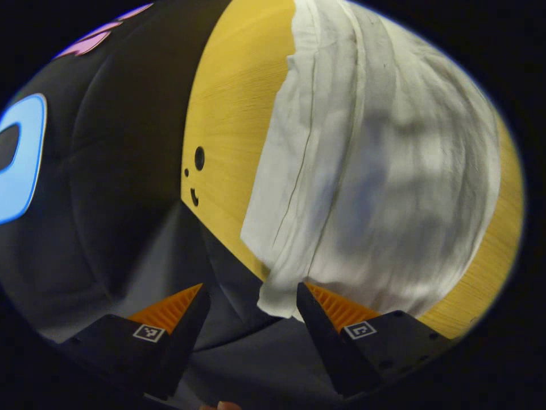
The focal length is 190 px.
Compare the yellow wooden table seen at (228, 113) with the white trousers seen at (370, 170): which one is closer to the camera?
the white trousers
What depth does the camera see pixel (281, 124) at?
175 mm
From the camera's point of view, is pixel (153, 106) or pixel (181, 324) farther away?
pixel (153, 106)
